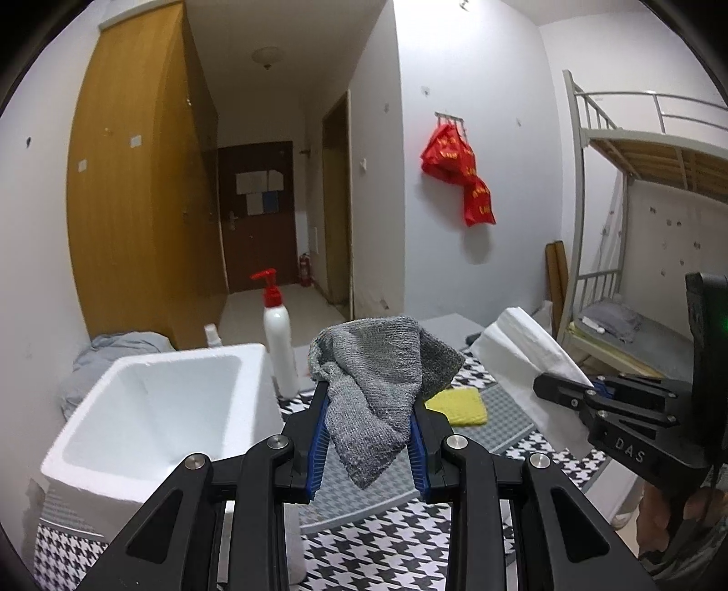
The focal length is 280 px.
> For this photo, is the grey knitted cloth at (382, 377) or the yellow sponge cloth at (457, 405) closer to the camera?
The grey knitted cloth is the nearer one.
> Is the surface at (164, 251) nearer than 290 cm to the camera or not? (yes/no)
yes
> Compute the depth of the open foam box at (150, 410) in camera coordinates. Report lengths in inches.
Around 8.8 in.
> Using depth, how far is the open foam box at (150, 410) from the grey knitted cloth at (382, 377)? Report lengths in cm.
Around 27.5 cm.
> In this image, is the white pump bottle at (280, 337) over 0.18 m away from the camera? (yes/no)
yes
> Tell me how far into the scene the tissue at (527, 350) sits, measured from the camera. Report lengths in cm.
18.1 cm, roughly.
